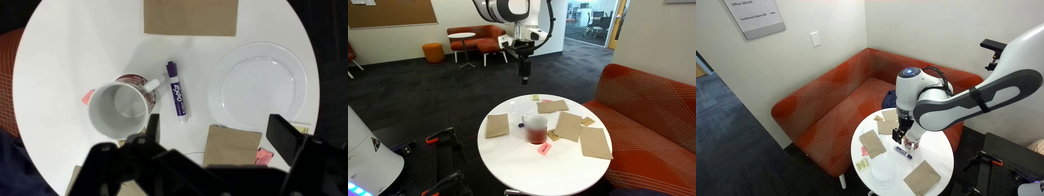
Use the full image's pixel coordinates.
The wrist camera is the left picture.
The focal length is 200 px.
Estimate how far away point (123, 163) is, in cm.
11.1
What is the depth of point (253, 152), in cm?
41.5
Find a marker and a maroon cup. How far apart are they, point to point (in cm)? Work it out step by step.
Marker: pixel (178, 93), depth ~ 37.6 cm
Maroon cup: pixel (119, 108), depth ~ 39.3 cm
Difference across the image ~ 12.0 cm
Depth difference = 39.3 - 37.6 = 1.7 cm
Distance = sqrt(difference across the image**2 + depth difference**2) = sqrt(12.0**2 + 1.7**2) = 12.1 cm
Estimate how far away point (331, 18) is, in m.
1.11
